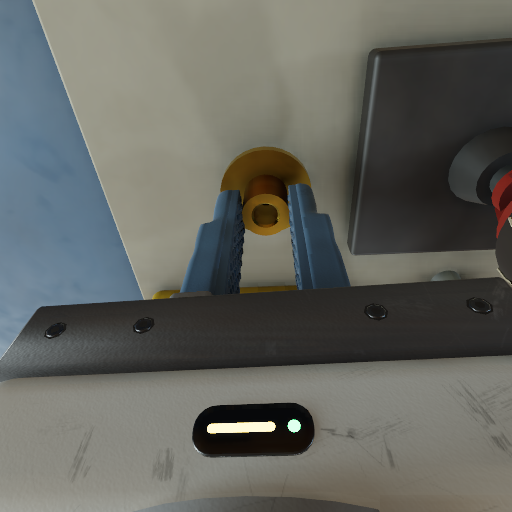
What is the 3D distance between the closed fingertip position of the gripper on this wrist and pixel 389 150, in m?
0.068

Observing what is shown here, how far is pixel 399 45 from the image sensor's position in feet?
0.513

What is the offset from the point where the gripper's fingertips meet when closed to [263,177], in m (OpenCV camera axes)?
(-0.001, -0.014, 0.000)

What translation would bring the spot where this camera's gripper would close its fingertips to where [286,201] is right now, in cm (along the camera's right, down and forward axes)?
(0.9, -0.1, -0.9)

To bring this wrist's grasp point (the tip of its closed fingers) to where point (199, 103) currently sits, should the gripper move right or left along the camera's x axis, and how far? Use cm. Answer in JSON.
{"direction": "left", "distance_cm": 3.4}

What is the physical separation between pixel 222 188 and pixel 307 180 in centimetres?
4.3

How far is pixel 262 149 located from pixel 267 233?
39 mm

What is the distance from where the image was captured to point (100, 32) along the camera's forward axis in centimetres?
15.6

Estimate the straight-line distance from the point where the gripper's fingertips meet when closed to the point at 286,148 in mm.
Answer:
45

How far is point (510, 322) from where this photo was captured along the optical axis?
6.5cm

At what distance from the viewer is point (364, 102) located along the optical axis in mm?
163

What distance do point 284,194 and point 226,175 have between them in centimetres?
3.1

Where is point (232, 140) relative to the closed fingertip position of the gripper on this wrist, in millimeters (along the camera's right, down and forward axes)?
(-18, -39, 22)

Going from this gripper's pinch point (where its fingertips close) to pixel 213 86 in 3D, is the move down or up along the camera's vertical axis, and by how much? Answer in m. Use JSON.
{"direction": "up", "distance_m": 0.061}

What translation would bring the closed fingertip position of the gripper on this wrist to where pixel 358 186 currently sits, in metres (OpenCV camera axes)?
(0.051, -0.013, 0.020)

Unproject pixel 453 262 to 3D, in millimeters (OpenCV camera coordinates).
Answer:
(136, 4, 231)

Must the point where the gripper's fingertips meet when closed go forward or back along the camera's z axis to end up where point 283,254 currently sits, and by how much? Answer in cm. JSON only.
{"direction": "forward", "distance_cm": 6.8}

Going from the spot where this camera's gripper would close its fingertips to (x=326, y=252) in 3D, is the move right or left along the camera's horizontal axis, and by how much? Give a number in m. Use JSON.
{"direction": "right", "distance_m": 0.018}

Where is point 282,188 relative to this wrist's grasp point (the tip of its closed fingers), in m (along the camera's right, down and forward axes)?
(0.008, -0.008, -0.003)

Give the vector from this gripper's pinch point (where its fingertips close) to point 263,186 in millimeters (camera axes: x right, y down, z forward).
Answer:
(-1, -8, -8)
